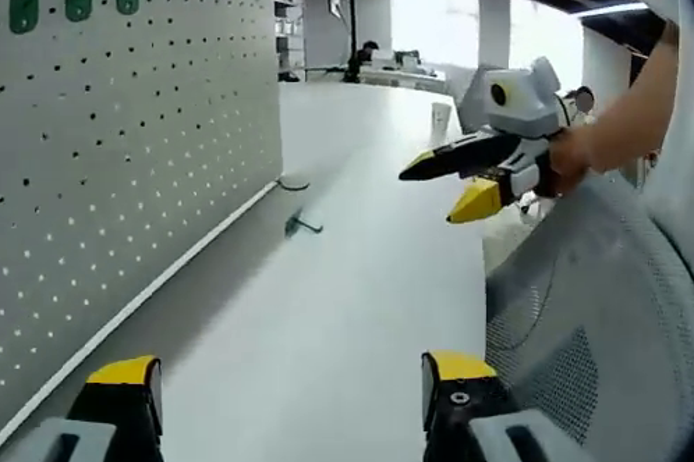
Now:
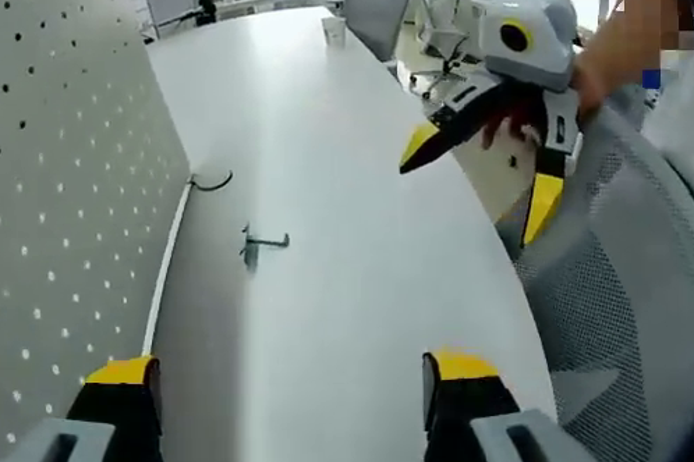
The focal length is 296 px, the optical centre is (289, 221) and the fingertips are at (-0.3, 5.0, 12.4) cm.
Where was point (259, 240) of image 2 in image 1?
[302, 222]
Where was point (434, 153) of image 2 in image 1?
[429, 173]
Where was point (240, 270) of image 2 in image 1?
[280, 237]
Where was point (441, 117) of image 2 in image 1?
[441, 149]
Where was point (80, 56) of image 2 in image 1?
[224, 67]
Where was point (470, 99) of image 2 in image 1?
[467, 142]
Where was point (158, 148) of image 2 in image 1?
[262, 144]
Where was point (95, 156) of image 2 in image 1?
[209, 132]
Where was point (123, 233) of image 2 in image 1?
[205, 184]
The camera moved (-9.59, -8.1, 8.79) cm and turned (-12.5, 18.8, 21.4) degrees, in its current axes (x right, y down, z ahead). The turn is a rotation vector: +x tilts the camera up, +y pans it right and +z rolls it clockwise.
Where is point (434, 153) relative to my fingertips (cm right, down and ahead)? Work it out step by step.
Same point in image 1: (429, 173)
Lens distortion: noticeable, but triangulation still works here
Without the rotation = (429, 173) rotated by (12.5, -18.8, -21.4) degrees = (293, 80)
Shift in x = 293 − 434 = -141 px
Pixels from centre = 293 − 289 = 4 px
Depth = (focal length × move right − pixels from centre × move ahead) / shift = (296 × (-9.59) − 4 × 8.79) / (-141) = (-2838.64 − 35.16) / (-141) = -2873.8 / (-141) = 20.4 cm
Right of the camera ≈ 11.1 cm
Down from the camera ≈ -5.2 cm
Offset = (right, down, depth) − fingertips = (11.1, -5.2, 20.4) − (-0.3, 5.0, 12.4) = (11.4, -10.2, 8.0) cm
Between the fingers? no
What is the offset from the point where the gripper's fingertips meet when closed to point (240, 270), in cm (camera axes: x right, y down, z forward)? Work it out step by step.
Same point in image 1: (280, 237)
Lens distortion: small
Without the rotation = (280, 237) rotated by (12.5, -18.8, -21.4) degrees = (174, 193)
Shift in y = 193 − 270 = -77 px
Pixels from centre = 193 − 221 = -28 px
Depth = (focal length × move down − pixels from centre × move ahead) / shift = (296 × (-8.1) − (-28) × 8.79) / (-77) = (-2397.6 − (-246.12)) / (-77) = -2151.48 / (-77) = 27.9 cm
Right of the camera ≈ -4.8 cm
Down from the camera ≈ 4.7 cm
Offset = (right, down, depth) − fingertips = (-4.8, 4.7, 27.9) − (-0.3, 5.0, 12.4) = (-4.5, -0.3, 15.5) cm
Between the fingers? no
